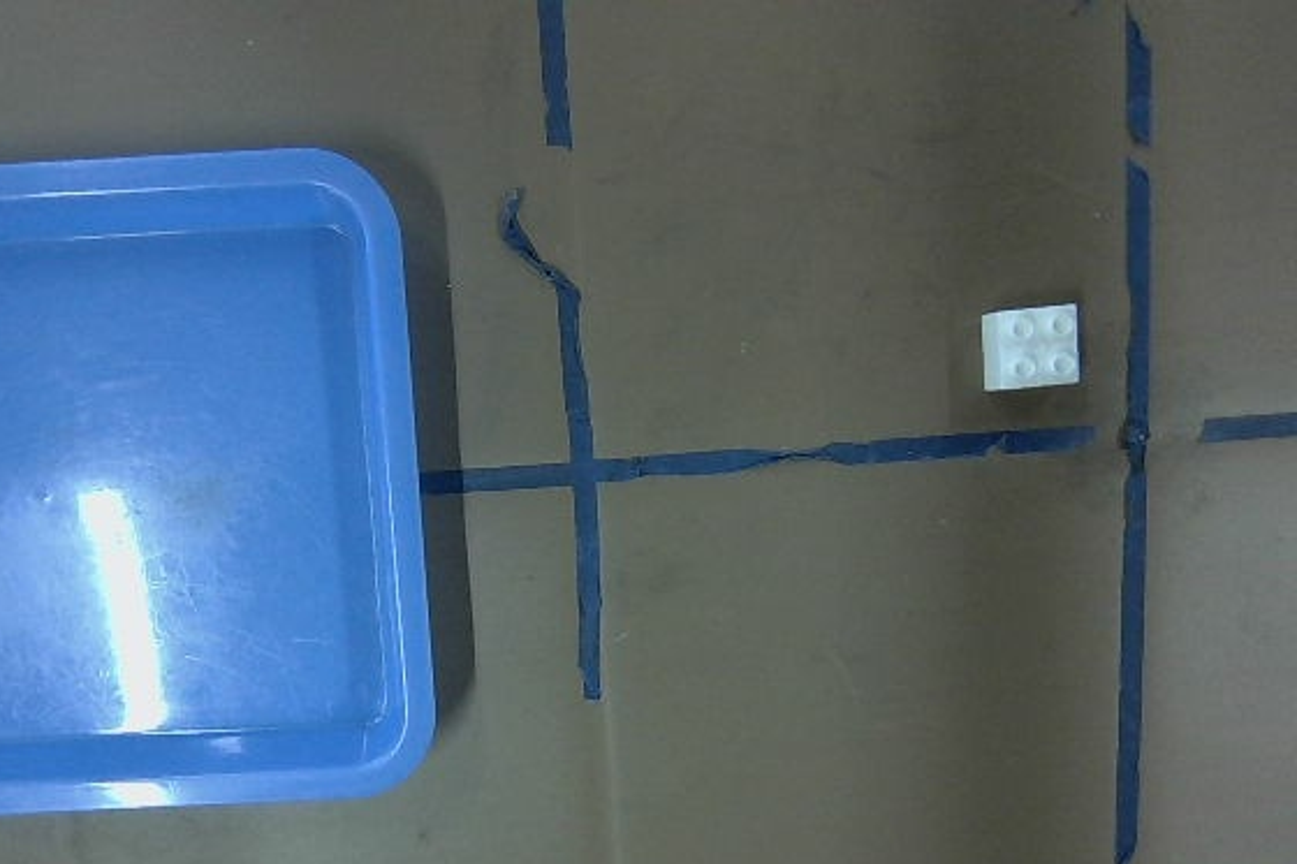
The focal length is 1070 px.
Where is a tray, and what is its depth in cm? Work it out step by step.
Location: (121, 526)
Opposite edges: (95, 161), (126, 804)
Apparent size = √((126 − 95)² + (804 − 161)²) = 644 px
True size ≈ 26.3 cm
Depth = focal length × true size ÷ apparent size = 1070 × 26.3 ÷ 644 = 43.7 cm
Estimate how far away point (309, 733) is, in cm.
47.7
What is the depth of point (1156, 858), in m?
0.490
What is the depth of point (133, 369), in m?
0.455
